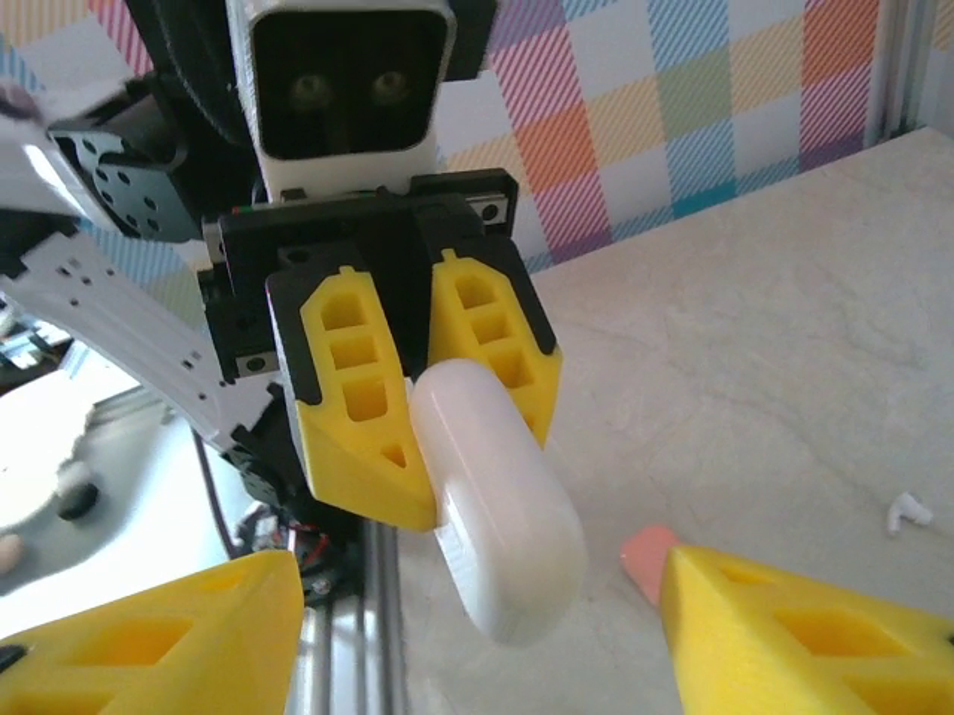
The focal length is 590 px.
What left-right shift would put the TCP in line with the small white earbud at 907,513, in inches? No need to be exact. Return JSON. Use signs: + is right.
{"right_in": 12}
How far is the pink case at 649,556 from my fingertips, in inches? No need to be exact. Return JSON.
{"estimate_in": 15}
